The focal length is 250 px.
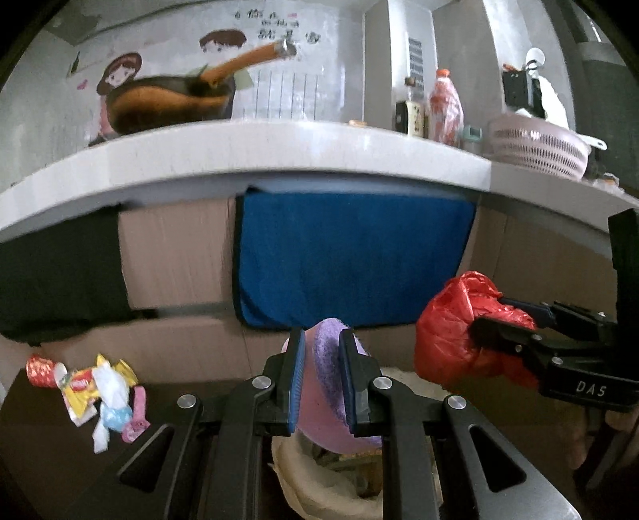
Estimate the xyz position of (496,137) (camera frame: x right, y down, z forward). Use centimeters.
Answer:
(36.6, -27.6, 35.7)

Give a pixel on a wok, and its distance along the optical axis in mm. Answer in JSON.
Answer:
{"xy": [168, 100], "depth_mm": 295}

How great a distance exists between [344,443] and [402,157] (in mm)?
290

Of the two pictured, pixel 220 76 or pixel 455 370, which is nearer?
pixel 455 370

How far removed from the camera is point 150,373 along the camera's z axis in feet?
0.978

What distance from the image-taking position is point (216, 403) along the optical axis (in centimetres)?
6.8

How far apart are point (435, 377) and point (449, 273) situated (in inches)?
11.28

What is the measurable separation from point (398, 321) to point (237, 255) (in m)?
0.277

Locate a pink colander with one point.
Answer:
(539, 144)

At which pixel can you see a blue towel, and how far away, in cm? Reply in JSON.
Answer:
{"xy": [352, 256], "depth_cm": 31.6}

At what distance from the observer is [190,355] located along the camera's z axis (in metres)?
0.310

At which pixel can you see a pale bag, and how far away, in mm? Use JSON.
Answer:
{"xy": [304, 476], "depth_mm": 192}

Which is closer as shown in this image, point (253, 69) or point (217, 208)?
point (217, 208)

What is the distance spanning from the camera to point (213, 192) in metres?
0.254

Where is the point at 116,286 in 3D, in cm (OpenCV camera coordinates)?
(-25.4, 1.9, 22.6)

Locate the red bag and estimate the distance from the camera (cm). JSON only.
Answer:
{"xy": [447, 336], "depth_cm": 14.3}

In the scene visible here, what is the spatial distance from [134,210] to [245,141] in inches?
5.98

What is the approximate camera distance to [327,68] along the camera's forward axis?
2.157ft

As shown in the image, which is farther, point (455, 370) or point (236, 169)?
point (236, 169)

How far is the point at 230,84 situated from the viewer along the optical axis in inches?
15.24

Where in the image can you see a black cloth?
(60, 280)

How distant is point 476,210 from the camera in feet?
1.185

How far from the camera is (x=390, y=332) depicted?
407 mm
